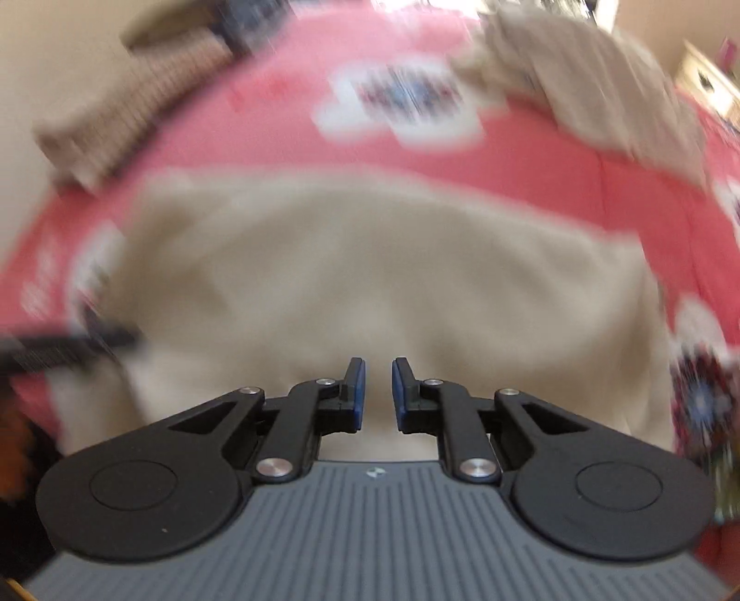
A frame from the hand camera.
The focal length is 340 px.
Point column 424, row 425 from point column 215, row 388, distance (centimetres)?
It comes to 17.6 centimetres.
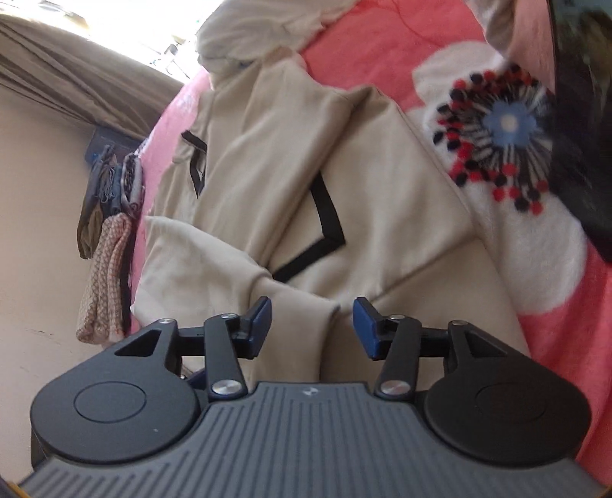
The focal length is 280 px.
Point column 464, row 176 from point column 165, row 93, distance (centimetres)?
It comes to 182.3 centimetres.
